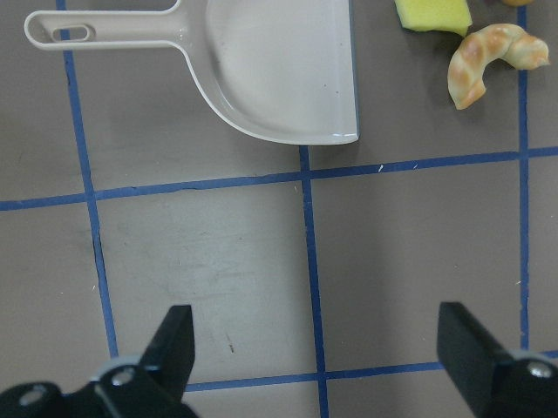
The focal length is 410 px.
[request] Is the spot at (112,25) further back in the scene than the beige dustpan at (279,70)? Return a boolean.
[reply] false
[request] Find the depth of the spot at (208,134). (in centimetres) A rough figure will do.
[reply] 44 centimetres
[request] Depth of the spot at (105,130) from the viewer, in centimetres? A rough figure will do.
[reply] 44 centimetres
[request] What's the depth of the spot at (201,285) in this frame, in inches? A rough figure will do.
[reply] 18 inches
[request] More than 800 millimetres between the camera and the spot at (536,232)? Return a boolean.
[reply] false
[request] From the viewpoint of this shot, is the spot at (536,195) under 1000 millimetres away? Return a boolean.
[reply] true
